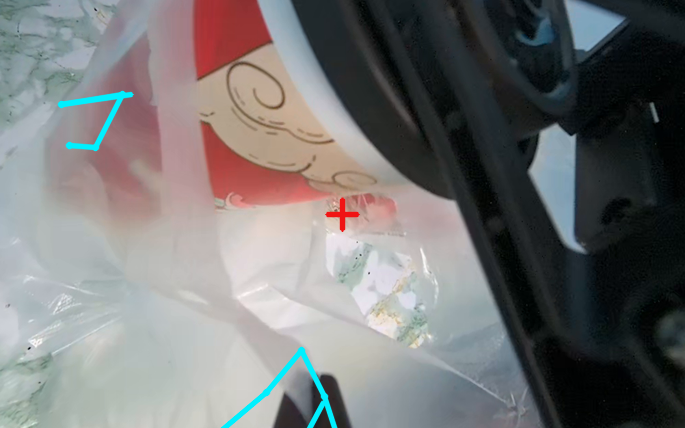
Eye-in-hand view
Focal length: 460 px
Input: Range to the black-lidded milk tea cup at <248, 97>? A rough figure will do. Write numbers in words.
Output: ten centimetres
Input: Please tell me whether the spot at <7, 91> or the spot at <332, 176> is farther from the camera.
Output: the spot at <7, 91>
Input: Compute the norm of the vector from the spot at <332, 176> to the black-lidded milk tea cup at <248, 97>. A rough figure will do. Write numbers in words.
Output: three centimetres
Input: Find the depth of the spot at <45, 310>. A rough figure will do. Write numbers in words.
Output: twenty-eight centimetres
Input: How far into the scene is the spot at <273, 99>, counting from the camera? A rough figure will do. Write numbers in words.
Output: ten centimetres
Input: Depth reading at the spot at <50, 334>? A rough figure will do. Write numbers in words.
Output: twenty-eight centimetres
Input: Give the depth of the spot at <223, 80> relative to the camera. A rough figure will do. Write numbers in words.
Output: ten centimetres
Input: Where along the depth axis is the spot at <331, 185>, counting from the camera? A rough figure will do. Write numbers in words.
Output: twelve centimetres
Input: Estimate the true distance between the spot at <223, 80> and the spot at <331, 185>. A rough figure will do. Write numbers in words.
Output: four centimetres
